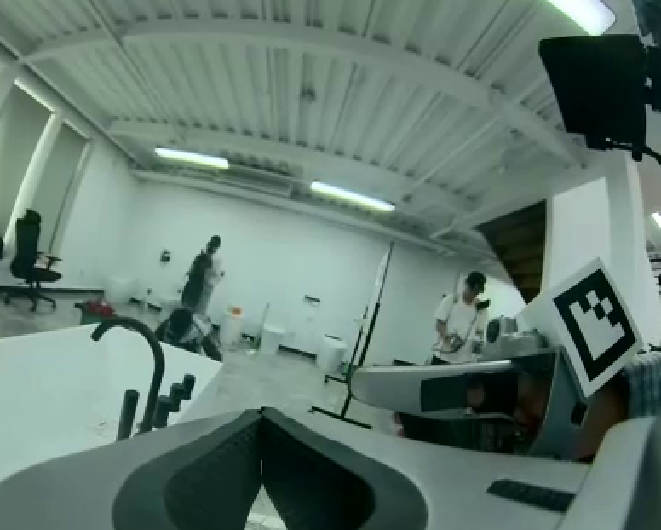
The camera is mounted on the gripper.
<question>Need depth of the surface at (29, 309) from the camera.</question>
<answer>The surface at (29, 309) sits about 1.64 m away.</answer>
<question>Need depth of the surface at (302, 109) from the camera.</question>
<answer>The surface at (302, 109) sits about 2.62 m away.</answer>
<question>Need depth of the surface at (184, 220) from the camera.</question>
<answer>The surface at (184, 220) sits about 4.32 m away.</answer>
